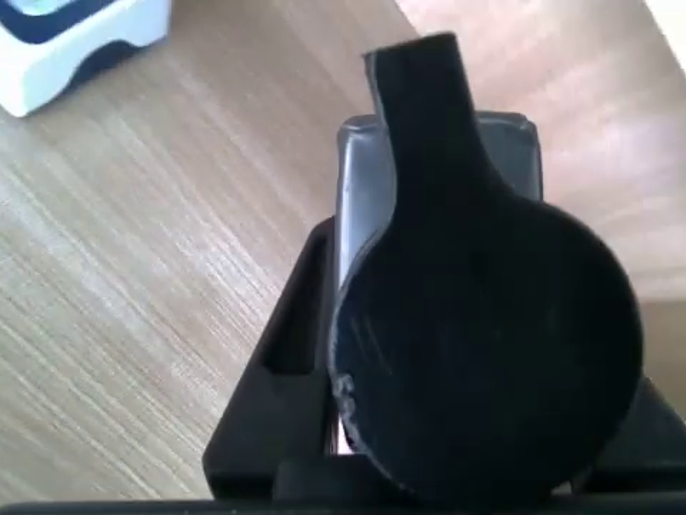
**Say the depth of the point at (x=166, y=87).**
315 mm

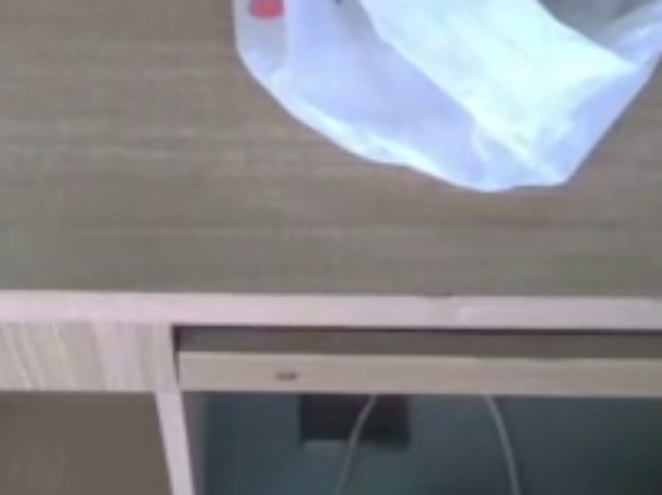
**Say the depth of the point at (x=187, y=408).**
640 mm

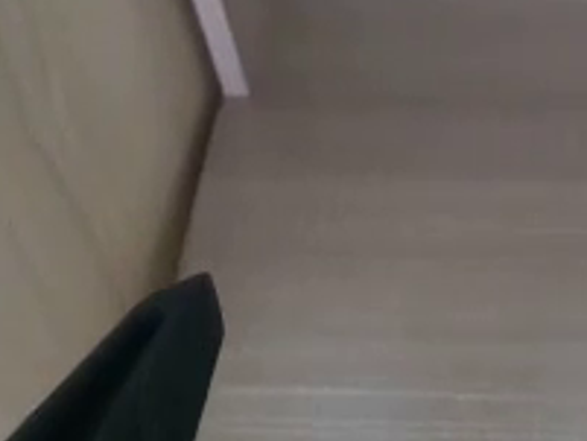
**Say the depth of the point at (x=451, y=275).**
474 mm

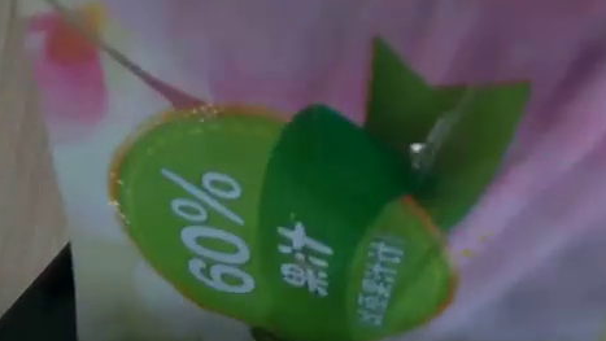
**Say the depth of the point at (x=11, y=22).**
202 mm

